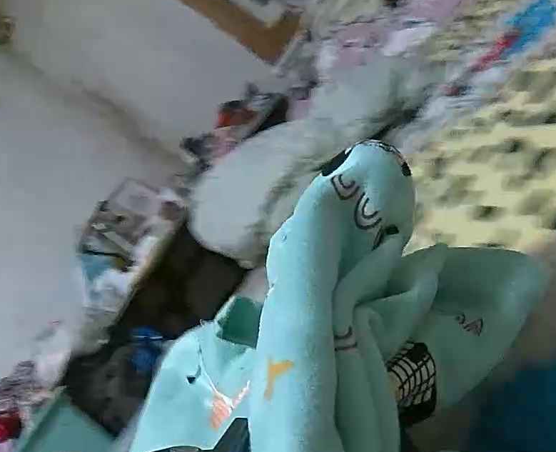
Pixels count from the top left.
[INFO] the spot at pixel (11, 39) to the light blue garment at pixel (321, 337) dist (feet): 9.1
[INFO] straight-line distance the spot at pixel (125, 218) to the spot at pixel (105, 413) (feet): 3.0
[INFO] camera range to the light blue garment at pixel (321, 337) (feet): 0.3
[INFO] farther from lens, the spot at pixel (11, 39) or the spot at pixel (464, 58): spot at pixel (11, 39)
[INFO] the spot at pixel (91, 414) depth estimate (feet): 4.2
